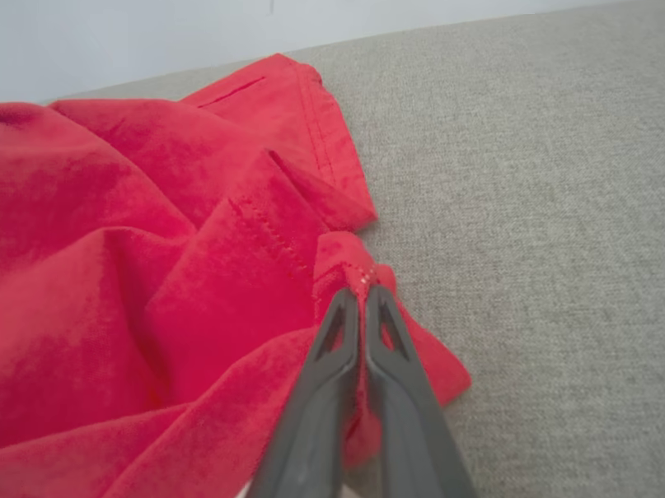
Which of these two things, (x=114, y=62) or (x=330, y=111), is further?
(x=114, y=62)

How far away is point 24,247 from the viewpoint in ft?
0.432

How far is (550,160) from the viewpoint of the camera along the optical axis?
15.6cm

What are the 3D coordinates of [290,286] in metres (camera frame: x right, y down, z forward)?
(-0.013, 0.012, 0.128)

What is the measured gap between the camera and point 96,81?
559mm

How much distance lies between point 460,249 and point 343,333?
64 mm

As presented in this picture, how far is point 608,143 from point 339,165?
0.364ft

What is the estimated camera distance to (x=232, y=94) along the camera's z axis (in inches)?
9.22

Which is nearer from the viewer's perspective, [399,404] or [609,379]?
[399,404]

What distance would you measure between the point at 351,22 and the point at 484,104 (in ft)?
1.112

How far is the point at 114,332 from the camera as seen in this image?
0.385 feet

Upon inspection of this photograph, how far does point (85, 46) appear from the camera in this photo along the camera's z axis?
1.741ft

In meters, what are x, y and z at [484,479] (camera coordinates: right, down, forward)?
(0.036, 0.055, 0.088)

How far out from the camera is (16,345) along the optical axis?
10.5 cm

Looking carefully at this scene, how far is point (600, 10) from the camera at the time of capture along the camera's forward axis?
10.44 inches

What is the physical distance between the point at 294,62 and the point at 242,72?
2.9cm

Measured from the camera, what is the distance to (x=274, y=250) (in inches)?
5.10

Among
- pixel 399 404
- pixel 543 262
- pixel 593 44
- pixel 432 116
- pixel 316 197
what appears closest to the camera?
pixel 399 404

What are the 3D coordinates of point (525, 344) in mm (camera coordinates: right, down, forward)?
(55, 27, 107)

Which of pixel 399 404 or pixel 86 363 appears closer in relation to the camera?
pixel 399 404

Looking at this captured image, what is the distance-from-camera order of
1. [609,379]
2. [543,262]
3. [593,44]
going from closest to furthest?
[609,379] → [543,262] → [593,44]

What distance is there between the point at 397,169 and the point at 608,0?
42.3 centimetres

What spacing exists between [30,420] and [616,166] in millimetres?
201
